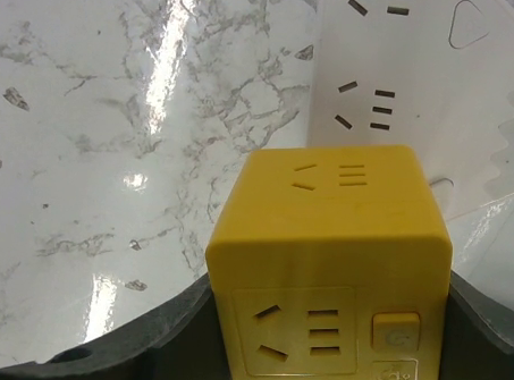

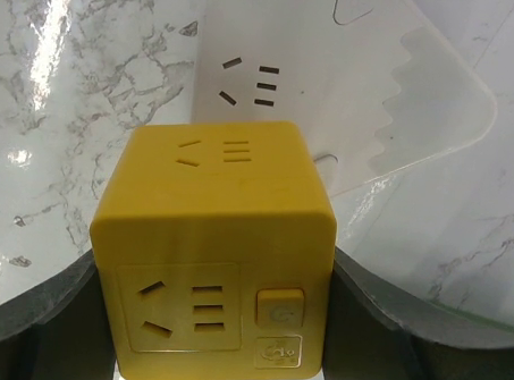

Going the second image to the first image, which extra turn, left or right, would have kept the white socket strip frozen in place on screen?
right
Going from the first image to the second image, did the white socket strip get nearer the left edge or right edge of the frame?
left edge
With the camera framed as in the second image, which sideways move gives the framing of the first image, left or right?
left
